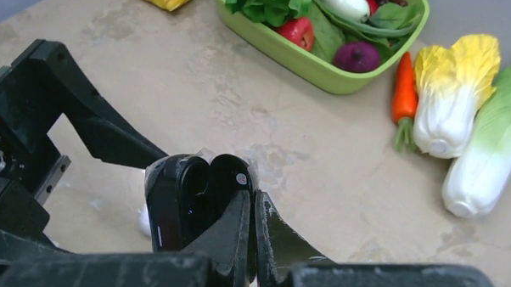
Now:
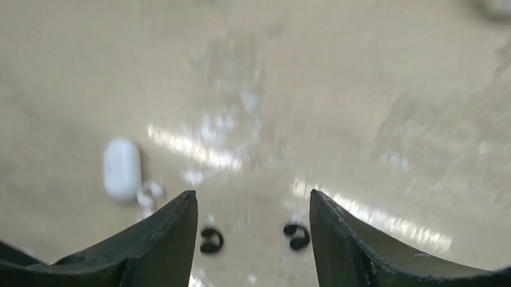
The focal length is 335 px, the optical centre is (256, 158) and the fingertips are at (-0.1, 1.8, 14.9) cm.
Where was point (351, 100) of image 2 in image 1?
[337, 228]
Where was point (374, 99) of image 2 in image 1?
[352, 234]
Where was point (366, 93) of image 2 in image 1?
[348, 228]
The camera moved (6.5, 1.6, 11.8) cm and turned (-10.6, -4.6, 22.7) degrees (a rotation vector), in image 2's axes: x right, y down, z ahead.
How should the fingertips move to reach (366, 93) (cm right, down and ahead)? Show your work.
Same point in image 1: (348, 228)
Lens distortion: small
With the camera's turn undone = (348, 228) rotated by (10.6, 4.6, -22.7) degrees = (384, 121)
Shift in y = 121 - 93 = 28 px
Pixels from centre = 121 - 158 = -37 px
Depth = (focal length * move down - pixels from centre * move ahead) / shift = (335 * 1.6 - (-37) * 11.8) / 28 = (536 - (-436.6)) / 28 = 972.6 / 28 = 34.7 cm
Right of the camera = (x - centre x) * depth / focal length = (366 - 256) * 34.7 / 335 = 11.4 cm
Down from the camera = (y - centre y) * depth / focal length = (93 - 158) * 34.7 / 335 = -6.7 cm
Offset = (right, down, depth) - fingertips = (11.4, -6.7, 34.7) - (-0.1, 1.8, 14.9) = (11.5, -8.5, 19.8) cm
Would closing now pinch that exact spot? no
